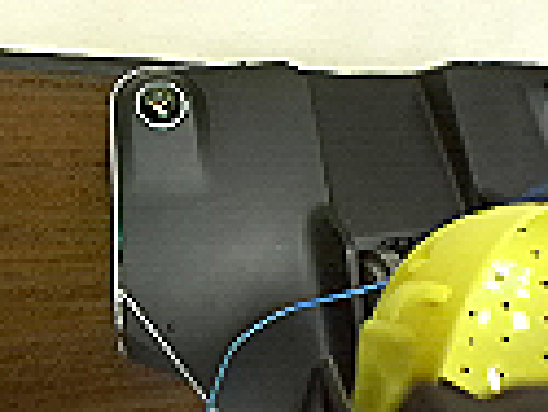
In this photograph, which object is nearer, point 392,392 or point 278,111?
point 392,392

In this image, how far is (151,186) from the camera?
420 mm

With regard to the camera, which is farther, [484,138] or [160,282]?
[484,138]

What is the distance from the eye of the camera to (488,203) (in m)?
0.478

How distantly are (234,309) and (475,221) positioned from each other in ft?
0.986

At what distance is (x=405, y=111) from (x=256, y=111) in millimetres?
213

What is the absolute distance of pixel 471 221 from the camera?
0.433 feet

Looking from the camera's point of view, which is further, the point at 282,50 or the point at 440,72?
the point at 282,50

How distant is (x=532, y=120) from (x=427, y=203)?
0.199m

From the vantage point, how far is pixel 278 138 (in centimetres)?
45.6

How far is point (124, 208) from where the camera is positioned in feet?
1.337

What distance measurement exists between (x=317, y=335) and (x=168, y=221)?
0.622ft

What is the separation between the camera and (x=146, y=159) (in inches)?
16.76

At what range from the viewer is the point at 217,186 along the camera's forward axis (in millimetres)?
431

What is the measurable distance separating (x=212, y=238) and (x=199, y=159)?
0.290 ft

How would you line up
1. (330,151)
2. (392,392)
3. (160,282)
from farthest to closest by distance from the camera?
(330,151)
(160,282)
(392,392)

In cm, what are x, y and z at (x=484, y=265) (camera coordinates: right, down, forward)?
(6.4, 1.8, 11.8)

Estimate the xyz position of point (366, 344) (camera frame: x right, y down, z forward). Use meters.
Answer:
(0.033, 0.049, 0.139)

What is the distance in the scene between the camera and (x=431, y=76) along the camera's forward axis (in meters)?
0.537

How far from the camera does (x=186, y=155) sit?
17.10 inches

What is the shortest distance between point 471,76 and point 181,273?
0.451 metres

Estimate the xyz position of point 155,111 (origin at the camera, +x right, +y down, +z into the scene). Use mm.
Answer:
(-125, -100, 428)

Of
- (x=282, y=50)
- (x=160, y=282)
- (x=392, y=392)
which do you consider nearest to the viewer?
(x=392, y=392)
